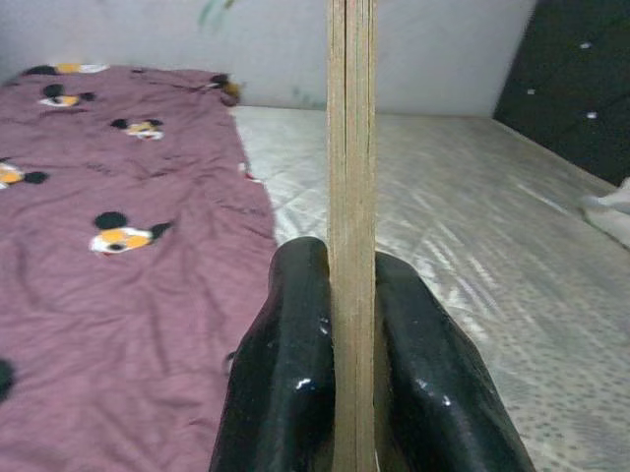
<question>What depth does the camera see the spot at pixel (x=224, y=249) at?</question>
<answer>68.5 cm</answer>
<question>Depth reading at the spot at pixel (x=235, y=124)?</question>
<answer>121.7 cm</answer>
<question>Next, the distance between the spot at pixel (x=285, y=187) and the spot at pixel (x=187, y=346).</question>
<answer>51.1 cm</answer>
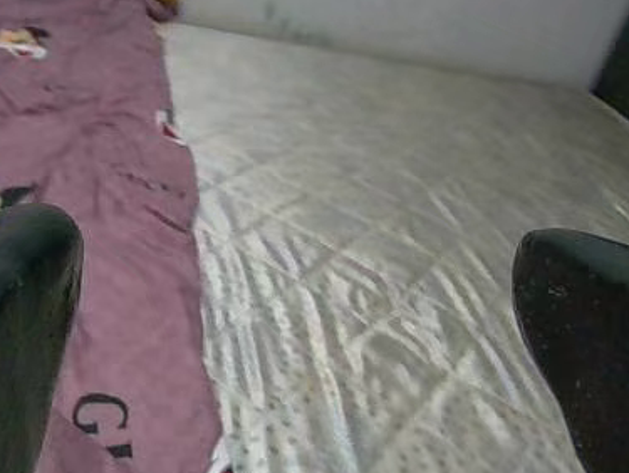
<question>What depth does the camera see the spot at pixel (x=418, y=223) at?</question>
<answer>97.9 cm</answer>
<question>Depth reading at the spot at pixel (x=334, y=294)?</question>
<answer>79.0 cm</answer>
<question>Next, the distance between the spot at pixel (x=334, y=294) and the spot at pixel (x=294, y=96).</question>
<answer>57.3 cm</answer>
